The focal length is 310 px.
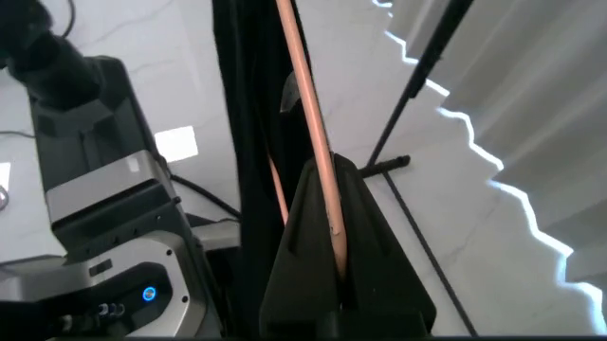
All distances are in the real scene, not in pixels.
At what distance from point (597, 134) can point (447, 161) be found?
475mm

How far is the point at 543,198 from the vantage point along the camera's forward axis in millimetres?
1224

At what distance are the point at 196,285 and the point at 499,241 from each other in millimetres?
1177

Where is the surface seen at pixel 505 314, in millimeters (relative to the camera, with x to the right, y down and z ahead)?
(692, 486, 1027)

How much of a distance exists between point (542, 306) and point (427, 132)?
2.528 feet

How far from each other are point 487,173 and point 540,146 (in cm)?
20.8

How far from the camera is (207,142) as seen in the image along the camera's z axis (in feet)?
4.062

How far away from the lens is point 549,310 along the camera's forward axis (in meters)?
1.042

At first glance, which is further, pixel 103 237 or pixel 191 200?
pixel 191 200

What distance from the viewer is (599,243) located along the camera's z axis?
1087 mm

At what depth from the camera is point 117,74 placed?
0.484 metres

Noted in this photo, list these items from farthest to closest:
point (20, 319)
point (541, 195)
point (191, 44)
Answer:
point (191, 44) → point (541, 195) → point (20, 319)

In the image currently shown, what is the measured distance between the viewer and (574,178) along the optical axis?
43.53 inches

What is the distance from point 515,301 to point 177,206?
3.857ft

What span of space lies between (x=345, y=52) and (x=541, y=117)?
2.953 ft

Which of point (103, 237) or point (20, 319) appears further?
point (103, 237)

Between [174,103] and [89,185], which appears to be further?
[174,103]

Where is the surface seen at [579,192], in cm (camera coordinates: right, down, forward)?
(101.1, 7.6, 109.5)

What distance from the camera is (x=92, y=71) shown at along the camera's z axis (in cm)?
45.0

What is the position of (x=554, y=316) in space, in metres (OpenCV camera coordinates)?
(0.865, 0.496, 1.033)

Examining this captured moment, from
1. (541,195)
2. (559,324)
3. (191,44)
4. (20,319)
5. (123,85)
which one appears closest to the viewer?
(20,319)

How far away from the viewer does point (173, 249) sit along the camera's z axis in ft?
1.279

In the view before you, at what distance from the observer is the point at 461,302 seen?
3.404 feet
